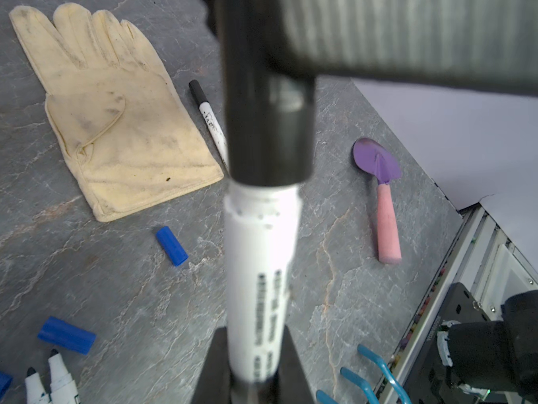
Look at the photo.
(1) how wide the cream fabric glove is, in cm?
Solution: roughly 14.0 centimetres
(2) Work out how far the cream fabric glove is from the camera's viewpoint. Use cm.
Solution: roughly 27.0 centimetres
